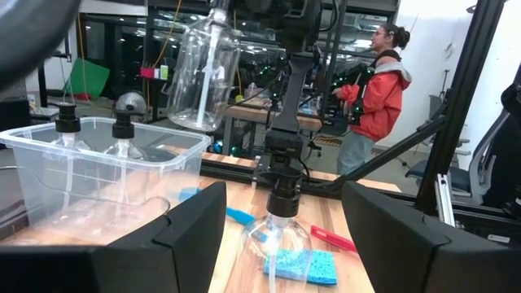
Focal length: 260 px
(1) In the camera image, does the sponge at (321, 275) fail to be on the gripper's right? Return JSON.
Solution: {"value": "no"}
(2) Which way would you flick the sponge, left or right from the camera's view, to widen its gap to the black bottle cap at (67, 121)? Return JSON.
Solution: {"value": "right"}
